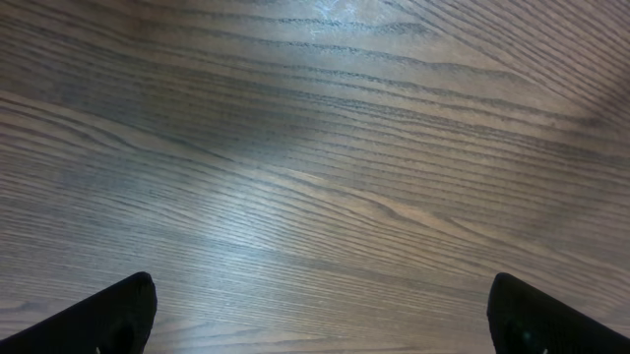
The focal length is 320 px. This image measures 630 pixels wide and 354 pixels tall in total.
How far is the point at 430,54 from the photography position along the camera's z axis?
20.8 cm

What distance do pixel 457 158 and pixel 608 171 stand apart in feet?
0.519

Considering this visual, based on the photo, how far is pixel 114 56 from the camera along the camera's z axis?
17.6cm

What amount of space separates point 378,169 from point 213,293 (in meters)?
0.172

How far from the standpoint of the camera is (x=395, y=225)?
26.9 centimetres

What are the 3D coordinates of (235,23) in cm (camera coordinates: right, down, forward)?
(-4.5, -8.8, 18.0)

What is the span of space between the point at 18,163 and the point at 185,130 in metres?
0.102

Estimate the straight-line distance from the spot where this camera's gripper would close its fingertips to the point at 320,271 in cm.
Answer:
19.0

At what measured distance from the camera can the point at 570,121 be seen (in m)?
0.252

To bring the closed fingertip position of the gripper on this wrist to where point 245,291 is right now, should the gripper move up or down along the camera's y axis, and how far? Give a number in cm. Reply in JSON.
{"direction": "down", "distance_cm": 6.4}

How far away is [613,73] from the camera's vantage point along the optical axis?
0.239 meters

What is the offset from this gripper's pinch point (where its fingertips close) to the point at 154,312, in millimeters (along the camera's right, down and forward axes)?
(-49, 8, 2)

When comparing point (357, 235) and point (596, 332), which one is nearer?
point (596, 332)

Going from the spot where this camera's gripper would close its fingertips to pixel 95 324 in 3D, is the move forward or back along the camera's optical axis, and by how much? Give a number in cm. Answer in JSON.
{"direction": "back", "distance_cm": 2.3}

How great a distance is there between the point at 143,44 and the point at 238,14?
5.6cm

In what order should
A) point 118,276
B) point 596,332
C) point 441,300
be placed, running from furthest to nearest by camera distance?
point 441,300 > point 118,276 > point 596,332

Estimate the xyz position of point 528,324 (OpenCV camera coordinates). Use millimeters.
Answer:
(49, 34, 72)

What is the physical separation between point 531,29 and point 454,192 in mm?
127

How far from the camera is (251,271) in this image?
265mm

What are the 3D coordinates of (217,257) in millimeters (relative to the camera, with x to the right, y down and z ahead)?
(-78, 63, 252)

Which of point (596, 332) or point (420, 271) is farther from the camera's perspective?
point (420, 271)

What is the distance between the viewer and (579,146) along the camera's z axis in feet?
0.871

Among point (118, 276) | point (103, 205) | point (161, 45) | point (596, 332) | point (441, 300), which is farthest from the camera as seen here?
point (441, 300)

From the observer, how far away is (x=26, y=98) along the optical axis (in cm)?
17.8

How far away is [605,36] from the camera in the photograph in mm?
224

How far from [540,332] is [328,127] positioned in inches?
6.67

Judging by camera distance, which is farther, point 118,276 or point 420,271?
point 420,271
